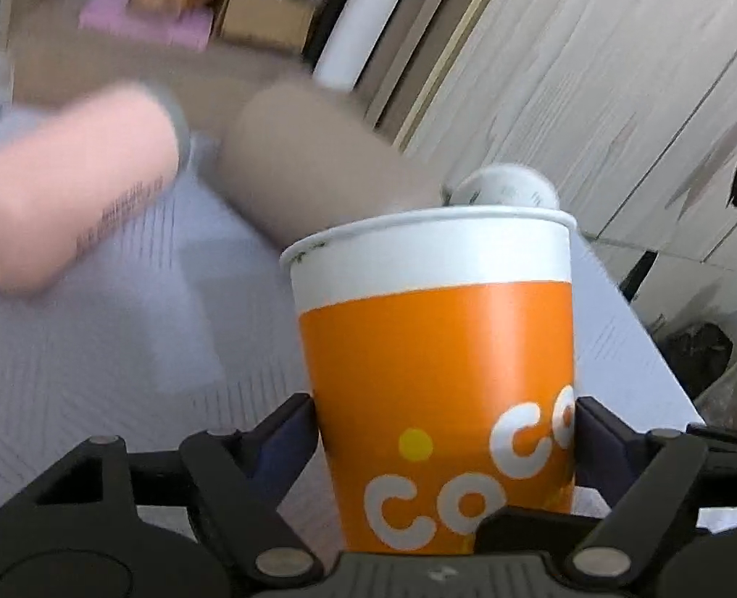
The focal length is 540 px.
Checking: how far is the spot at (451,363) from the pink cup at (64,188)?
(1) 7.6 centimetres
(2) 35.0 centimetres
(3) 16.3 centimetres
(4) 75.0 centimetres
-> 3
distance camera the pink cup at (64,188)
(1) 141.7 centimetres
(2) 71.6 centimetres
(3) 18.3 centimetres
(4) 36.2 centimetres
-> 3
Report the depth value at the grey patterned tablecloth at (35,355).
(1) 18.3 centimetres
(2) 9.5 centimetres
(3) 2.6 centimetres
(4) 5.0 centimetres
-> 1
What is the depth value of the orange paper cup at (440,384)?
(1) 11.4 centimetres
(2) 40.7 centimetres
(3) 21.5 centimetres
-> 1
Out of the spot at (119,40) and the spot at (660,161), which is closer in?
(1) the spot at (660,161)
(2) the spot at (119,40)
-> 2
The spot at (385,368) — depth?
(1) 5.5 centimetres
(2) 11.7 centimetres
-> 2
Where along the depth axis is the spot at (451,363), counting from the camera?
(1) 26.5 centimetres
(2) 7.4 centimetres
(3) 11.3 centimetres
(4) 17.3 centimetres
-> 3
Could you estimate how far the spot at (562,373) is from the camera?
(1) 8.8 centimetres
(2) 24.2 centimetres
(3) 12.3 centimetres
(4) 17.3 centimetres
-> 3
